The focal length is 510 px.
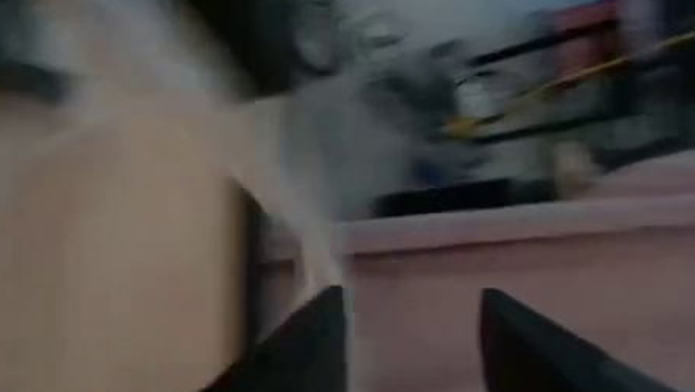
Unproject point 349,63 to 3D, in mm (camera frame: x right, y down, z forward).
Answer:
(8, -512, 1984)

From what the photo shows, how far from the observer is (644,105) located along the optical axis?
2.329m

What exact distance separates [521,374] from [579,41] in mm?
2868

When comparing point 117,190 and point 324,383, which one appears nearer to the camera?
point 324,383

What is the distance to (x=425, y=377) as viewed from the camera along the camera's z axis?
35.72 inches

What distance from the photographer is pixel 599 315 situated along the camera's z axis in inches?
31.26

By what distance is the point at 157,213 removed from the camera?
340mm

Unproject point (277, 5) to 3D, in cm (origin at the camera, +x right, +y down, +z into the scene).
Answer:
(-1.3, -3.4, 9.4)

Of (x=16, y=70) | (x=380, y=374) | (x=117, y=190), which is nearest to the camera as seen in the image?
(x=16, y=70)

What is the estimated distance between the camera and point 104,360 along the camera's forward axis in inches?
11.62

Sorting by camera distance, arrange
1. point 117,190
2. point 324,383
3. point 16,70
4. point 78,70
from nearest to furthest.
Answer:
point 324,383
point 16,70
point 78,70
point 117,190

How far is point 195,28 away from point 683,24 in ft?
9.053

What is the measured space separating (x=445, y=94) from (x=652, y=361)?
210.7 cm

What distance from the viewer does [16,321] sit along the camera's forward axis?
259 millimetres

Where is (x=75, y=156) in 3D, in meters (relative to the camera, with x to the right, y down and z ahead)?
(-0.158, -0.023, 0.298)

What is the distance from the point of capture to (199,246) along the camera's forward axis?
367 millimetres

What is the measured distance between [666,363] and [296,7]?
0.868m

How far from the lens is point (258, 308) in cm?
38.8

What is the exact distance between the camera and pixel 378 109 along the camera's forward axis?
2.150m

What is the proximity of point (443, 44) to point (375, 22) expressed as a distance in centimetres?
80.4

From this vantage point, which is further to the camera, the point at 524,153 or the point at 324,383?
the point at 524,153

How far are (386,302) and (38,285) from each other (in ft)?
2.485

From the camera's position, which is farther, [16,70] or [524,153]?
[524,153]
